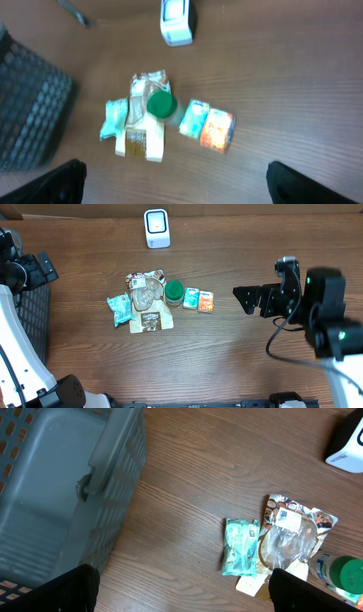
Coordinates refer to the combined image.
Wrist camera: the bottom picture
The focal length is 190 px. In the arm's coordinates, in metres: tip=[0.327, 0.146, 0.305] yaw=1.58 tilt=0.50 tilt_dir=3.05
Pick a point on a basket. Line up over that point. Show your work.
Basket: at (57, 493)
Where the gripper would land: (173, 531)
Offset right in the image ~ -0.240 m
Offset up in the image ~ 0.077 m
Image right, in the arm's axes = (cos(yaw), sin(yaw)) = (cos(1.58), sin(1.58)) = (-0.009, 1.000)
Image up, in the arm's axes = (-sin(yaw), cos(yaw)) = (-1.000, -0.009)
Move = offset right * image right + offset up * image up = -0.240 * (-0.009, 1.000) + 0.077 * (-1.000, -0.009) = (-0.075, -0.241) m
Goal = tip + move = (0.327, 0.146) + (-0.075, -0.241) = (0.252, -0.095) m
Distance to move = sqrt((-0.075)**2 + (-0.241)**2) = 0.252 m
Lined up before moving (within 0.02 m)? 0.252 >= 0.02, so no
